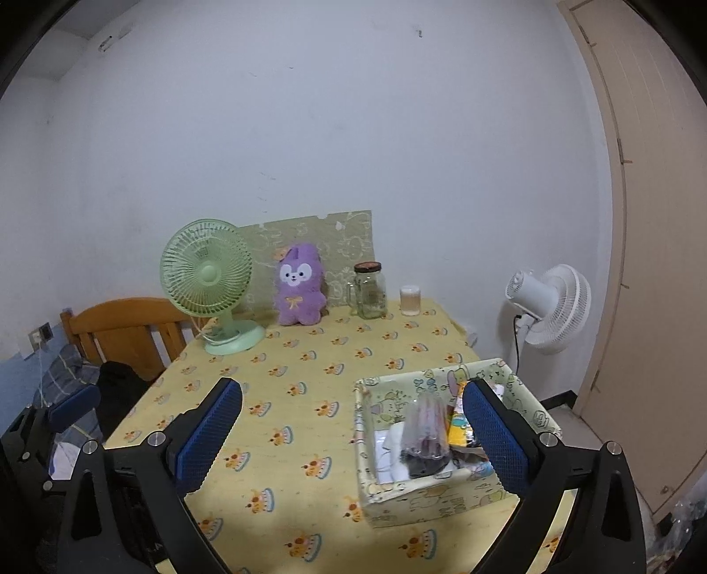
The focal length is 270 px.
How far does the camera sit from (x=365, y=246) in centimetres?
77.3

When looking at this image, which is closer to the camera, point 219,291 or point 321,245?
point 219,291

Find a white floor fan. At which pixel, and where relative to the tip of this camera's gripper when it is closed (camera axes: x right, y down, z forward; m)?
(553, 309), offset (0.585, -0.022, 0.506)

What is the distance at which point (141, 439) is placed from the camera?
1.052 feet

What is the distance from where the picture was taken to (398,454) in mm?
268

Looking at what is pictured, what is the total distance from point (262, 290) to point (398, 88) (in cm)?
74.4

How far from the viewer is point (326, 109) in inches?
24.60

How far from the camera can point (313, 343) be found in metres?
0.620

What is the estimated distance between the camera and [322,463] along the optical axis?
0.306 meters

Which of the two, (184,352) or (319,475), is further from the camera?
(184,352)

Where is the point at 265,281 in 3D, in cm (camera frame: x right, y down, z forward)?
(-26.0, -6.9, 79.7)

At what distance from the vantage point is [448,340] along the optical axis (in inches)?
22.30

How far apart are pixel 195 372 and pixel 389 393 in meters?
0.455

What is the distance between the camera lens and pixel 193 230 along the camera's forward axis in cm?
47.2

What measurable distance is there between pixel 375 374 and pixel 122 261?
0.967 metres

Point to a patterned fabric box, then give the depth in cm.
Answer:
(442, 490), 18.0 cm

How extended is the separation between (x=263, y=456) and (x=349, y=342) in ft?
1.101

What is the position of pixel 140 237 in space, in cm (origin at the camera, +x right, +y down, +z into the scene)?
(-72.7, -23.1, 71.1)

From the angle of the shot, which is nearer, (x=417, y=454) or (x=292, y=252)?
(x=417, y=454)
